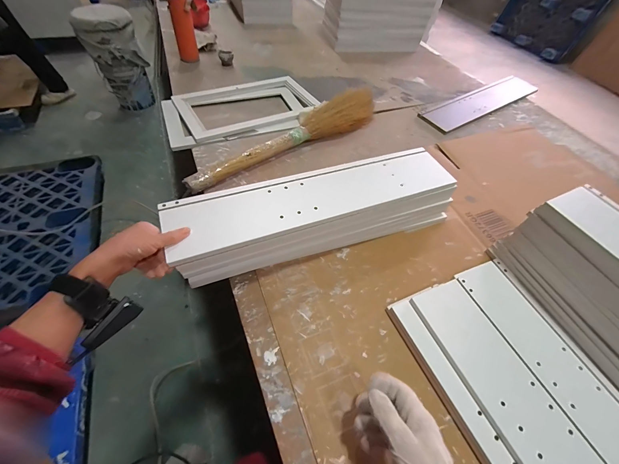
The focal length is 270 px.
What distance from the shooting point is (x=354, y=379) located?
1.400 ft

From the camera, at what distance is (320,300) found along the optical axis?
1.639ft

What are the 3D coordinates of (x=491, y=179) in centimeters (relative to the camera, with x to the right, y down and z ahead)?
(49.1, -14.2, 73.4)

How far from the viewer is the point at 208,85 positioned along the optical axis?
1026 mm

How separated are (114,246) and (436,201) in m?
0.575

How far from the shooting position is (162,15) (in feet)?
4.138

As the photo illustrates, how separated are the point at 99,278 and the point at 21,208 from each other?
4.821 feet

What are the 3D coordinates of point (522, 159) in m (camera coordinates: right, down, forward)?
(0.608, -0.207, 0.779)

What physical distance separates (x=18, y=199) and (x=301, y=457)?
1.736 m

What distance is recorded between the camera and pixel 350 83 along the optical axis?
1005 millimetres

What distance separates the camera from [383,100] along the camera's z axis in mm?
994

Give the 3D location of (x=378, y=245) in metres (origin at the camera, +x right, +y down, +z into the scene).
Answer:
(0.150, 0.028, 0.589)

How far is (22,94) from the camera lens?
1782mm

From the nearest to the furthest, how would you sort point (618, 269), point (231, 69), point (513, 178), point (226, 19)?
point (618, 269) → point (513, 178) → point (231, 69) → point (226, 19)

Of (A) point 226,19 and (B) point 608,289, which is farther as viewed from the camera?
(A) point 226,19

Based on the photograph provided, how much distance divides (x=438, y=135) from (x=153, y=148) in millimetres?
1761

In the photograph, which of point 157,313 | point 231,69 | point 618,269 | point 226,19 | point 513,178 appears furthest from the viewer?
point 226,19

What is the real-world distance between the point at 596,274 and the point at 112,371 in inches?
59.06

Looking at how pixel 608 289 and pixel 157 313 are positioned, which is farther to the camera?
pixel 157 313

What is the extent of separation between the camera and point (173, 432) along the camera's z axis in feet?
3.212

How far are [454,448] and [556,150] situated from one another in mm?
857

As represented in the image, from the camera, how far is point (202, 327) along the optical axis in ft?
3.957

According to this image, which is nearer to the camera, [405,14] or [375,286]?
[375,286]
